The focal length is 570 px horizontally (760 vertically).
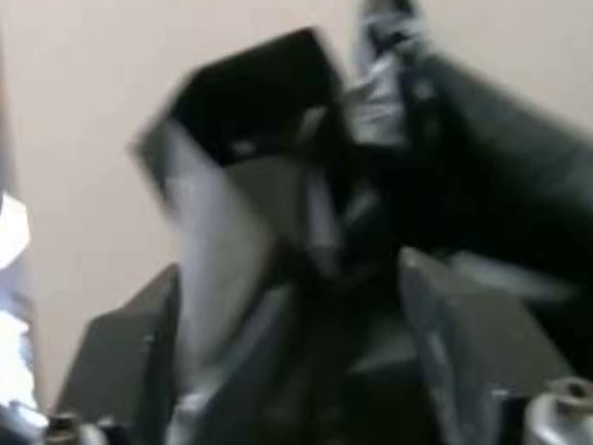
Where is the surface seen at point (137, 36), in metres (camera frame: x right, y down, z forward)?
(-0.172, -0.148, 0.602)

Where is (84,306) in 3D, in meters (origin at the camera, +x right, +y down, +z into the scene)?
(-0.255, 0.076, 0.663)

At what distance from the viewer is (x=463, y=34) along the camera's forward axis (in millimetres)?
390

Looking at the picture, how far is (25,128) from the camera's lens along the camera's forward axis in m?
0.754

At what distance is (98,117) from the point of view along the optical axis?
2.135 feet

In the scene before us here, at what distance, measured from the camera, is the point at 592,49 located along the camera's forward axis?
344 mm

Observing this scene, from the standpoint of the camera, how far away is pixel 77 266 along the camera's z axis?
67.4cm

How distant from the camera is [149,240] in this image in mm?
594

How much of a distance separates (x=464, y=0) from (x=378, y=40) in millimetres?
60

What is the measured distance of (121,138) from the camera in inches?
24.48

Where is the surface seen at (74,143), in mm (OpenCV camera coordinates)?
(-275, -73, 684)

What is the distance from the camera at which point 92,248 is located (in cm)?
65.4

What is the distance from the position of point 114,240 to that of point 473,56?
41.5 centimetres

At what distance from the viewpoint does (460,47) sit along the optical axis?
0.392 metres
